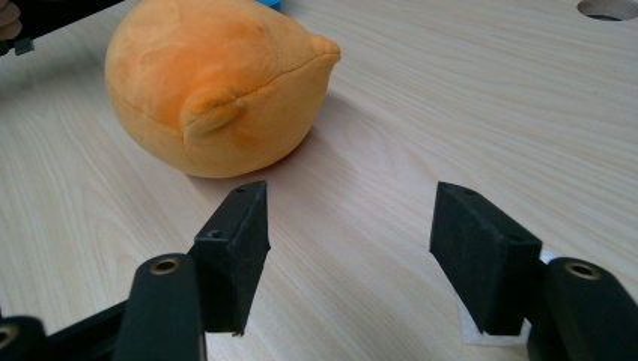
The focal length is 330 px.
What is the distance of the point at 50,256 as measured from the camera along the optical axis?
214 millimetres

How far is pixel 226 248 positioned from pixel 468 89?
250mm

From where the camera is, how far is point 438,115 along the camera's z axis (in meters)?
0.246

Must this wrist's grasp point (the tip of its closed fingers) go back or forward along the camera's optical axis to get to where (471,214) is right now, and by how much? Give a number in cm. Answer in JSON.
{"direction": "back", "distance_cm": 3.1}

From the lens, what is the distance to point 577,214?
181 millimetres

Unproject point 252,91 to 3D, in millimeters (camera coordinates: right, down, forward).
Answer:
(-33, -45, 163)

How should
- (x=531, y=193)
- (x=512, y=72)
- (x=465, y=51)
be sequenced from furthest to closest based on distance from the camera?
(x=465, y=51), (x=512, y=72), (x=531, y=193)

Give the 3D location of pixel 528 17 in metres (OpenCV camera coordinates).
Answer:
(0.201, -0.156, 0.311)

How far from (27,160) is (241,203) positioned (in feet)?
0.994

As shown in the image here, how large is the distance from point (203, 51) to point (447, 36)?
0.245m

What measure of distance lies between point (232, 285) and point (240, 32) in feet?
0.456

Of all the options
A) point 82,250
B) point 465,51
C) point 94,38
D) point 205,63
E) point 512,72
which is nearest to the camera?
point 205,63

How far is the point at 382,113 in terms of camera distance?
10.06 inches

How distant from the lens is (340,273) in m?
0.179

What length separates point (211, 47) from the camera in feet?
0.529

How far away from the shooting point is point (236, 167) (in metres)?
0.193

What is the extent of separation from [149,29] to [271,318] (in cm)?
16.4

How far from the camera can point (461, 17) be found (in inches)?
12.92

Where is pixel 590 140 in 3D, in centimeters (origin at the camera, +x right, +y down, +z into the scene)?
(17.7, -2.6, 21.1)

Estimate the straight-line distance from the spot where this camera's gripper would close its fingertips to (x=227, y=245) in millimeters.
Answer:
52

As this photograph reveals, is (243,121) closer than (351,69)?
Yes

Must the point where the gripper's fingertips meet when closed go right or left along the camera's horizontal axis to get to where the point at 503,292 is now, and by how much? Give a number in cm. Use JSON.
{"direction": "right", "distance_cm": 3.2}

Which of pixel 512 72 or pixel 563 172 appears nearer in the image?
pixel 563 172

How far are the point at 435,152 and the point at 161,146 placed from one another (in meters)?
0.171

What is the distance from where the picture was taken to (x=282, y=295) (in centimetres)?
17.6

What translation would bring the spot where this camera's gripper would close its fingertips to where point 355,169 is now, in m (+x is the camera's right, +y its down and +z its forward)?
(0.016, -0.014, 0.111)

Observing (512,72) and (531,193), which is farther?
(512,72)
